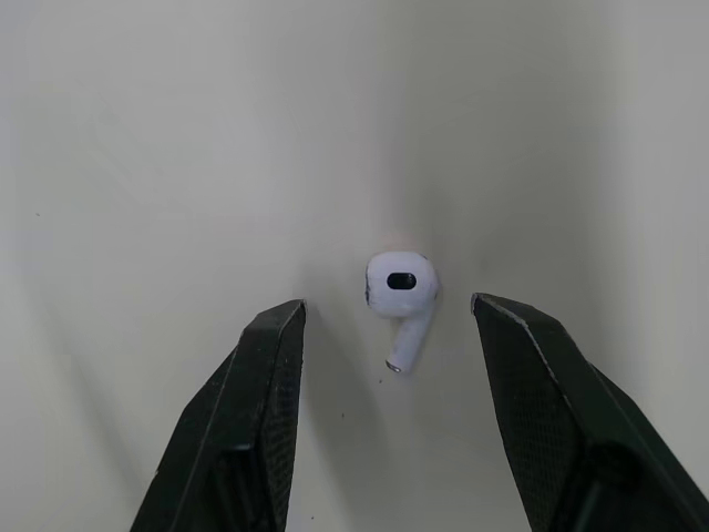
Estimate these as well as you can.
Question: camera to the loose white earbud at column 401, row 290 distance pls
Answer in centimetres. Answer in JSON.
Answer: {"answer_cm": 10}

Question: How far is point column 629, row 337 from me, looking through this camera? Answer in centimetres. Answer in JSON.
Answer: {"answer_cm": 11}

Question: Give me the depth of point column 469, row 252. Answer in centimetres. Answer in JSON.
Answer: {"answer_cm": 10}

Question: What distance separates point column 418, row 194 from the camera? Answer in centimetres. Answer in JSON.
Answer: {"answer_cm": 10}

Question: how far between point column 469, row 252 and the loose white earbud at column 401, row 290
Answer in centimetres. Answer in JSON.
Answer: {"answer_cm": 2}

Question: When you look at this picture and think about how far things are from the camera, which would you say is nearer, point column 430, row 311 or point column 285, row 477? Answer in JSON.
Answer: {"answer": "point column 285, row 477"}

